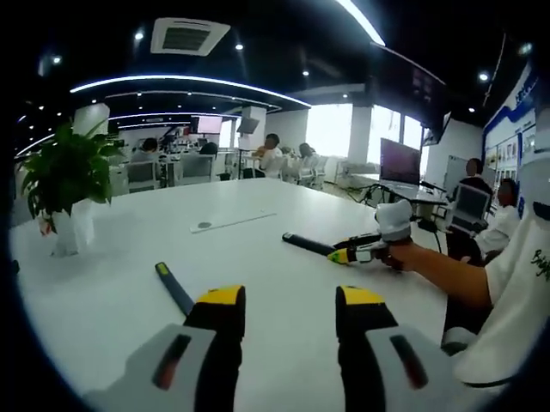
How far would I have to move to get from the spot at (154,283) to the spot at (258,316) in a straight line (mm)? Straight line: 194 mm.
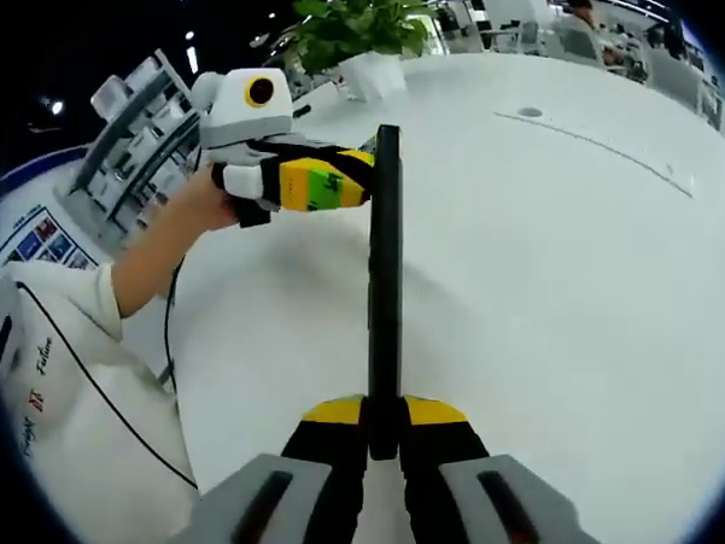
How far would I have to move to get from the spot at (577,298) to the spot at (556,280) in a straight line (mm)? Straight line: 19 mm.
